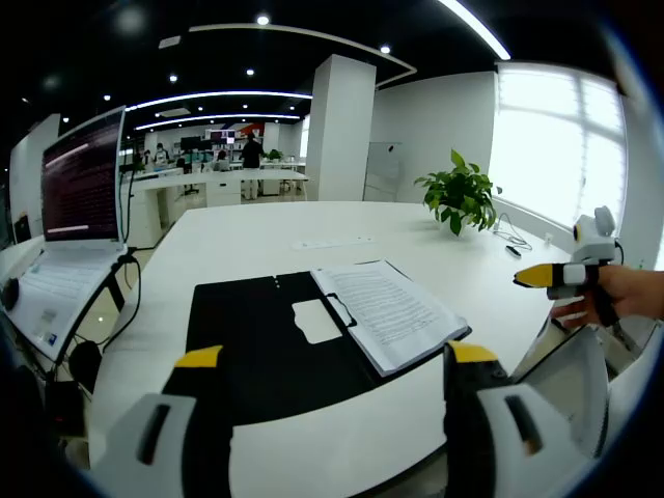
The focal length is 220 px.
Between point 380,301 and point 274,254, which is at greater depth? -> Point 274,254
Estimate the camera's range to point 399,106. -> ~303.7 cm
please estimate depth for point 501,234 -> ~104.8 cm
